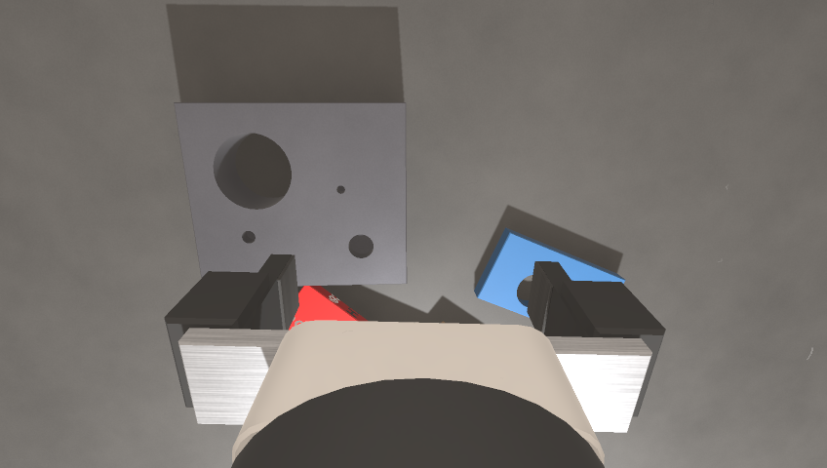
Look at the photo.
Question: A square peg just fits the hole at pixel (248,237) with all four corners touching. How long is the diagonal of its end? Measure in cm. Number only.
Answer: 0.7

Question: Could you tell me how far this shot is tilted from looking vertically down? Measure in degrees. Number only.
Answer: 17

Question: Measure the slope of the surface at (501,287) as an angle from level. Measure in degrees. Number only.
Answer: 0

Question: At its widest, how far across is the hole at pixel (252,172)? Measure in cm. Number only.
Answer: 3.8

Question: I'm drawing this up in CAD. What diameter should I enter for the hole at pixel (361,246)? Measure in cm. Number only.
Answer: 1.3

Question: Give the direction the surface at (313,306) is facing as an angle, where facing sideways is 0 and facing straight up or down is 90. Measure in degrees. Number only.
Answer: 80

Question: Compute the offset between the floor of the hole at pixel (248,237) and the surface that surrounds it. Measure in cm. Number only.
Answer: 0.7

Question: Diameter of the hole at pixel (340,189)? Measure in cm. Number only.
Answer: 0.4

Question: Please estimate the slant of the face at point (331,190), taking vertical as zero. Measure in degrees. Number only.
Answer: 89

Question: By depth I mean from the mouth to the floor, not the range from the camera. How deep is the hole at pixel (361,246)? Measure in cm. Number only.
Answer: 0.8

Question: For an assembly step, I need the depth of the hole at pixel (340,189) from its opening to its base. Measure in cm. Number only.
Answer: 0.7

